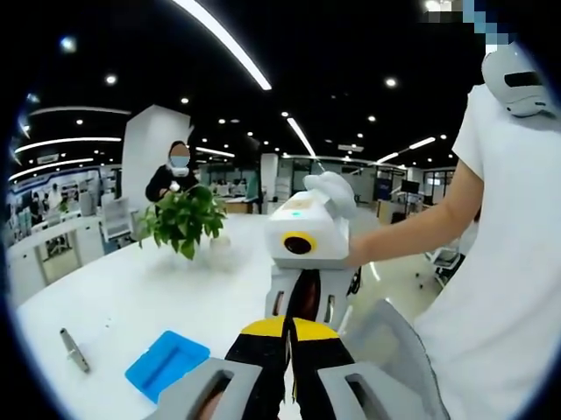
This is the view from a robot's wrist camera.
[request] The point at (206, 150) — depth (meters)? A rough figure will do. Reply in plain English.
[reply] 4.6 m, roughly.
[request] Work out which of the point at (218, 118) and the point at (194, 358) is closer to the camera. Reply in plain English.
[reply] Looks like the point at (194, 358).
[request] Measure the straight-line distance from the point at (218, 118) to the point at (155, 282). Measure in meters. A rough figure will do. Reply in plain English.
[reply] 4.1 m
